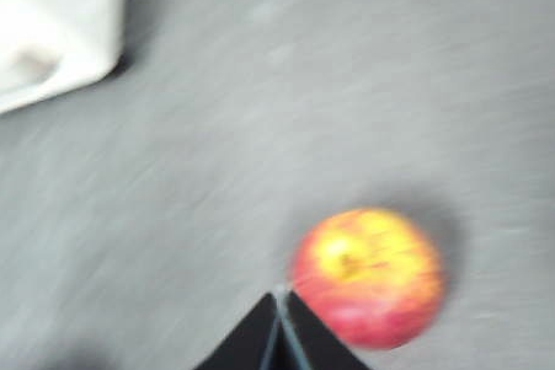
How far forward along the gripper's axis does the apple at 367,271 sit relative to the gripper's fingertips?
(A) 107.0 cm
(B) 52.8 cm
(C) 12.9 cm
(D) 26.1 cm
C
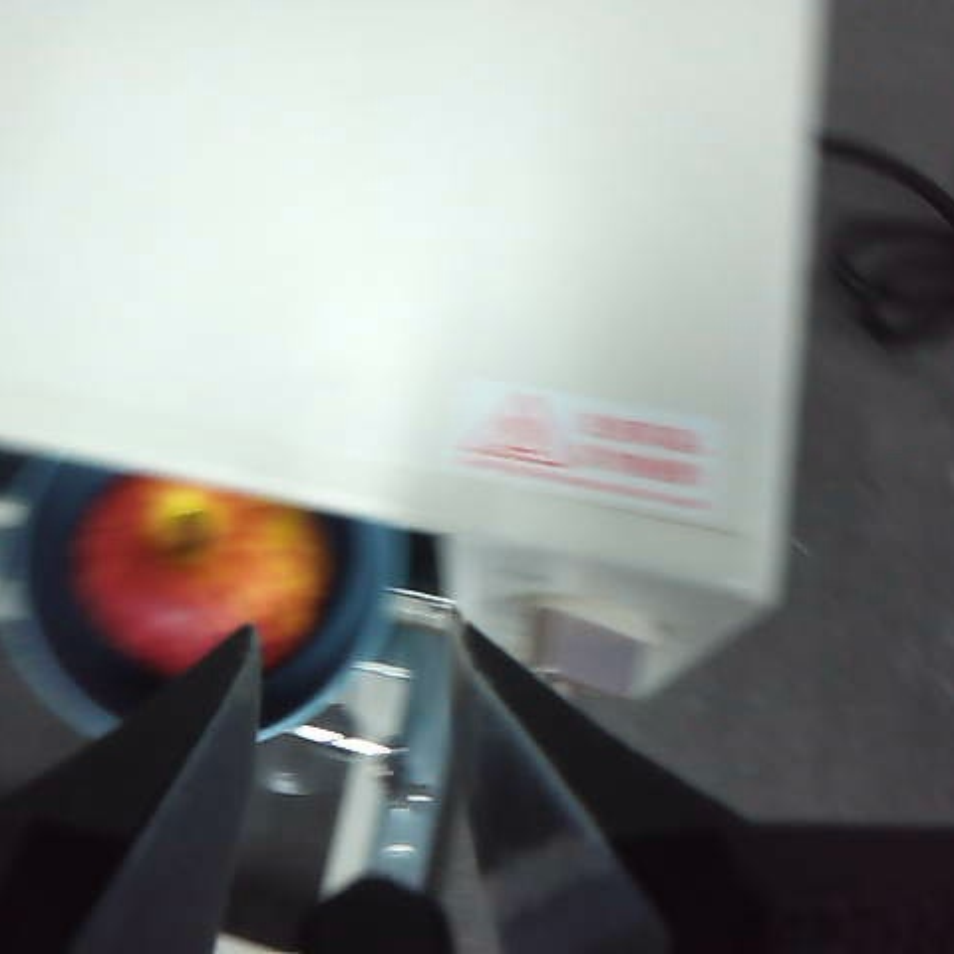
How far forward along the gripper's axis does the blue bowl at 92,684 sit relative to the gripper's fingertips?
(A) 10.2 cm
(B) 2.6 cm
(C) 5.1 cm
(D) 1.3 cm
A
